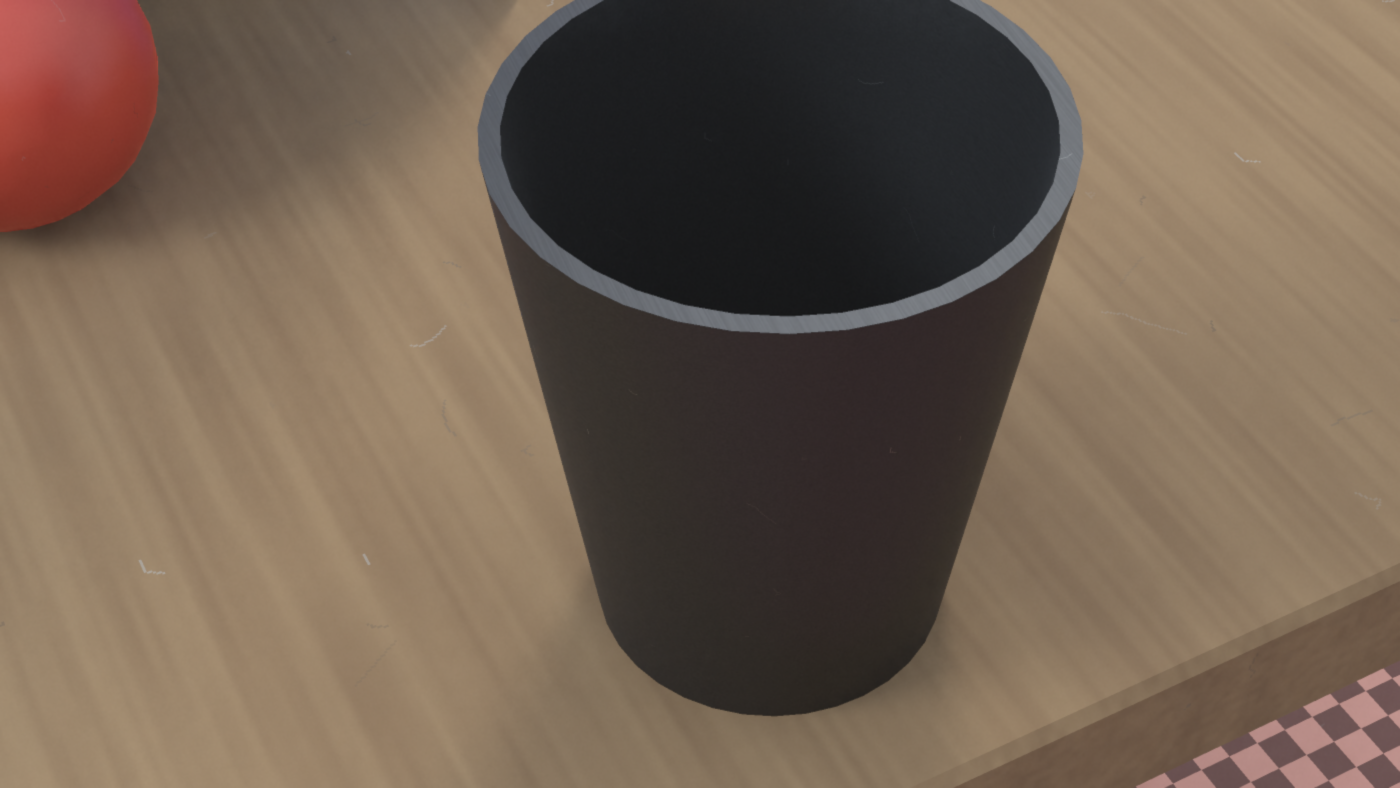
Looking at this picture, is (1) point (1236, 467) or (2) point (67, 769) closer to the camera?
(2) point (67, 769)

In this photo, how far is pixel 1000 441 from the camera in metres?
0.384

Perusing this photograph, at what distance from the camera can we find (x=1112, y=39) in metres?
0.465

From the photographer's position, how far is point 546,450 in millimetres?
383

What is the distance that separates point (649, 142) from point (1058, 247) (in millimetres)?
115

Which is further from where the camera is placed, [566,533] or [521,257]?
[566,533]

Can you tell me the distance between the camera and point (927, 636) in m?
0.353

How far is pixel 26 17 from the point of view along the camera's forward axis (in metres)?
0.388

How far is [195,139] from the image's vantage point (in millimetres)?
444

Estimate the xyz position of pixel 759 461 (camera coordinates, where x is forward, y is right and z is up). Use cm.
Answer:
(28.8, 0.8, -0.9)

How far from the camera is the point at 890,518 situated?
12.01 inches

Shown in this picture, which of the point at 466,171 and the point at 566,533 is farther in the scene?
the point at 466,171

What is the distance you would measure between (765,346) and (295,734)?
0.117 meters

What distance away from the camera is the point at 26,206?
0.402 metres

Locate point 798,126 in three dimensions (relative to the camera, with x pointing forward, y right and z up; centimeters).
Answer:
(33.8, 1.5, 4.1)

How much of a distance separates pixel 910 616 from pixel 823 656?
15 mm

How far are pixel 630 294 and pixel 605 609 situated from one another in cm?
9.2
